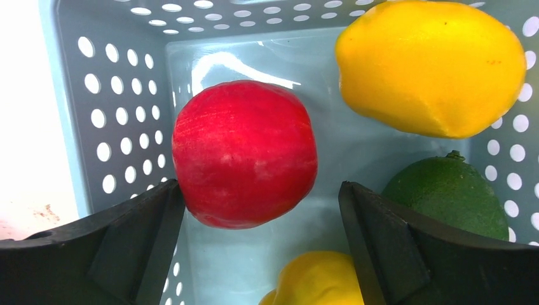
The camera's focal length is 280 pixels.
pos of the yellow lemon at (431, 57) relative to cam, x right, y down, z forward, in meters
0.065, -0.037, 0.108

